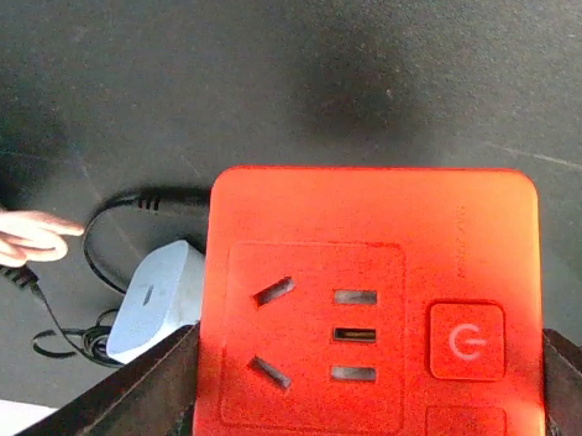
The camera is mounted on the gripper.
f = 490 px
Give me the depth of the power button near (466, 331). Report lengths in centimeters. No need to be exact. Close to 8 cm.
